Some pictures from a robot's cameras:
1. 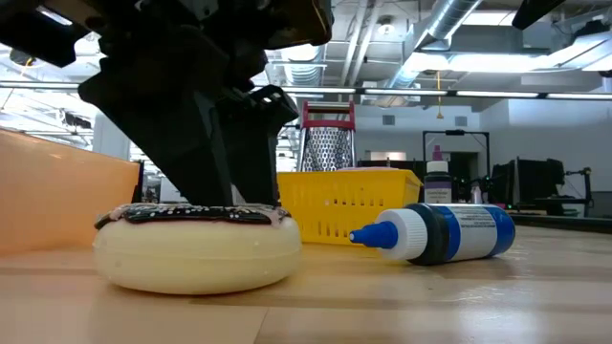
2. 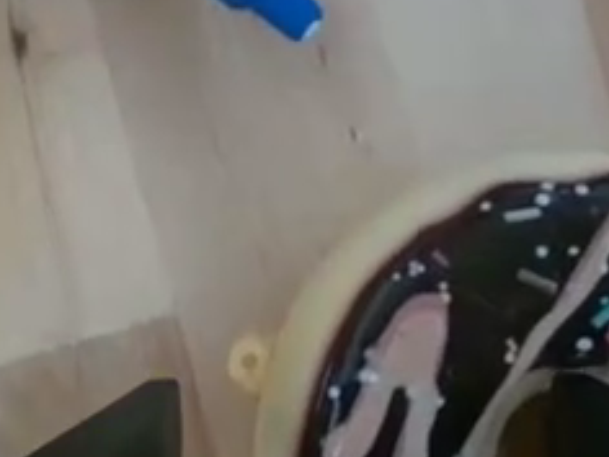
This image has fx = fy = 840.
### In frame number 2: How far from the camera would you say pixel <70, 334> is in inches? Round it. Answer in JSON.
{"answer_in": 5}

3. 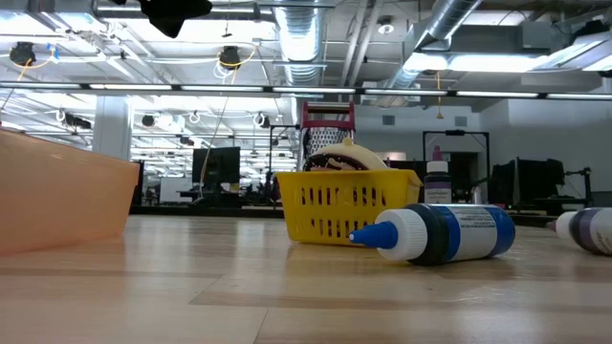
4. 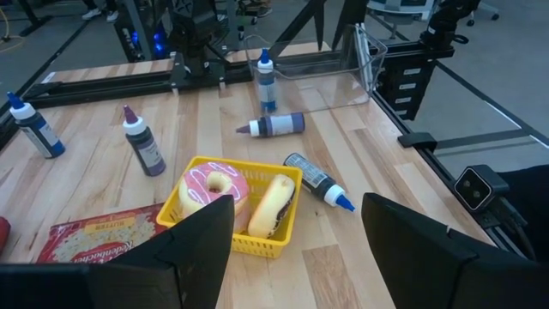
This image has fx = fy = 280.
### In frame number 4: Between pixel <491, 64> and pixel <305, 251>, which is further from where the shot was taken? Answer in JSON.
{"answer": "pixel <491, 64>"}

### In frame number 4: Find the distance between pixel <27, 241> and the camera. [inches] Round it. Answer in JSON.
{"answer_in": 14}

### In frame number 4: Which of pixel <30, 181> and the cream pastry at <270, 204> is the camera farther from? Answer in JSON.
{"answer": "pixel <30, 181>"}

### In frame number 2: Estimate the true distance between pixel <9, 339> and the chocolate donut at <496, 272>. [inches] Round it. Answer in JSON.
{"answer_in": 3}

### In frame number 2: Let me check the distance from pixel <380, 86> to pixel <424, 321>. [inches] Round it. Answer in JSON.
{"answer_in": 2}

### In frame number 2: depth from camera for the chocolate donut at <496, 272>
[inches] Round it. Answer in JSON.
{"answer_in": 4}

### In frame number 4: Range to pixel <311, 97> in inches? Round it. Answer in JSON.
{"answer_in": 22}

